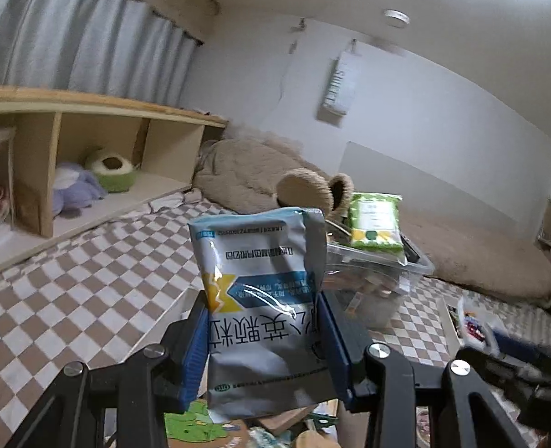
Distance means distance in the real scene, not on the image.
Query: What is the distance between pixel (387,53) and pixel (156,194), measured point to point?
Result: about 1224 mm
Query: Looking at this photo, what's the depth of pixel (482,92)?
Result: about 1068 mm
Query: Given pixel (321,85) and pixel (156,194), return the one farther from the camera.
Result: pixel (321,85)
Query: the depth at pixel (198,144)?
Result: about 1021 mm
